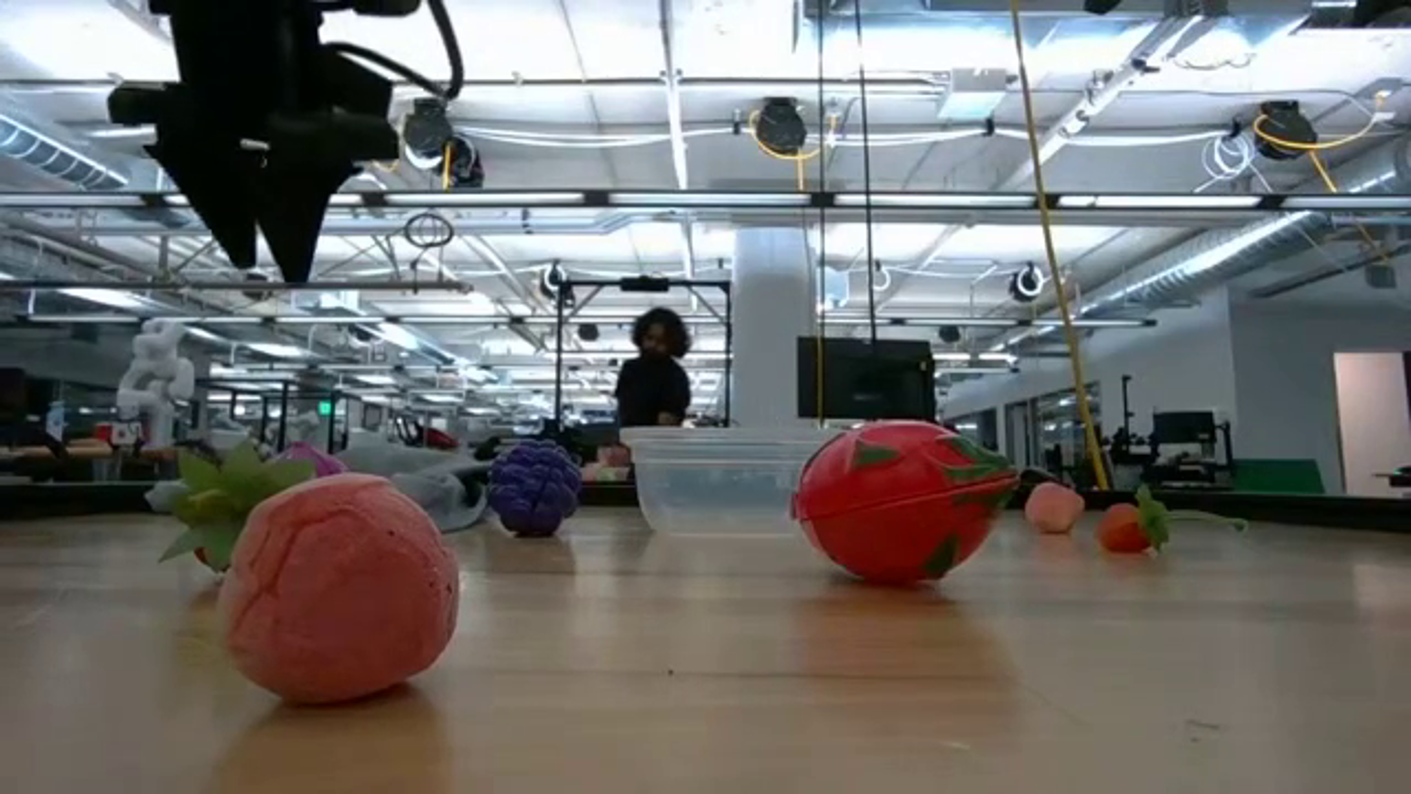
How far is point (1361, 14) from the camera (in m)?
0.41
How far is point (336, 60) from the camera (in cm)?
40.7
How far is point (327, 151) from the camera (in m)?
0.34
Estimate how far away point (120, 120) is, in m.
0.41
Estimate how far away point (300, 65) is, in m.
0.40
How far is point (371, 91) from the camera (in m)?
0.43
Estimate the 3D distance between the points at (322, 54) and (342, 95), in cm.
2.4
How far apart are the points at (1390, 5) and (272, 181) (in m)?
0.60
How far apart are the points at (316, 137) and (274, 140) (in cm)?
2.2
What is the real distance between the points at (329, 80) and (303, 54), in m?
0.02
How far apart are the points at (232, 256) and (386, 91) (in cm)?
13.6
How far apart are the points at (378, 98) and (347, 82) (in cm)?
2.2
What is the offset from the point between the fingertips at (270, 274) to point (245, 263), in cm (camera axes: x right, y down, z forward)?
-2.1, -0.9, 1.0
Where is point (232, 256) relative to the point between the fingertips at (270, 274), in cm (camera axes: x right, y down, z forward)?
-2.4, -1.1, 0.2
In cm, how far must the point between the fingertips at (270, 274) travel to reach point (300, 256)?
3.8
